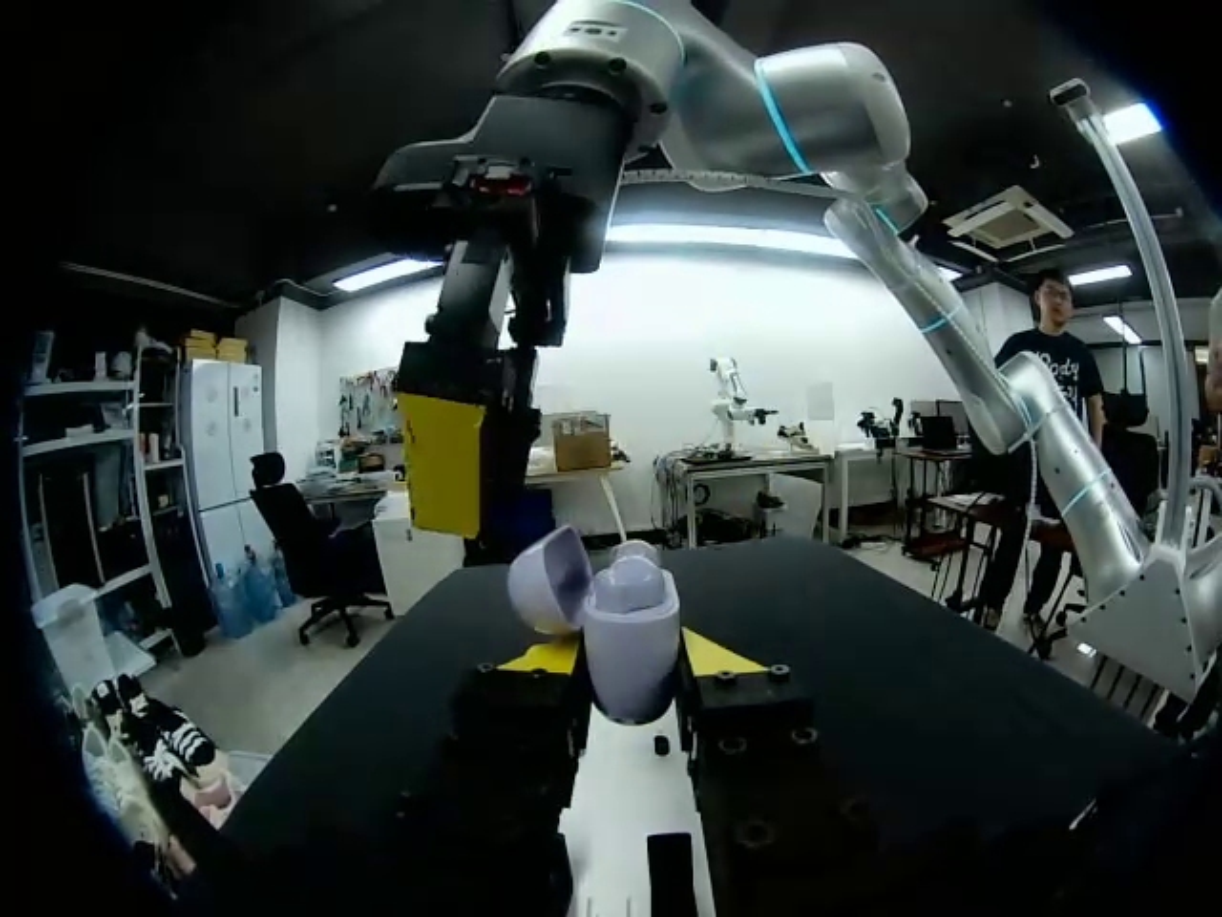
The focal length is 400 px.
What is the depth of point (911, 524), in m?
2.510
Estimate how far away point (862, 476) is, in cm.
321.8
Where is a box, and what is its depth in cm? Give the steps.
Location: (579, 434)
Edges: (579, 414), (584, 469)
Span in pixels = sqrt((584 - 579)^2 + (469 - 414)^2) = 55 px
Real span: about 34.8 cm
Distance from the camera = focal length * real span / span in pixels = 400 * 34.8 / 55 = 253.1 cm
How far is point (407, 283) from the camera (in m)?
2.867
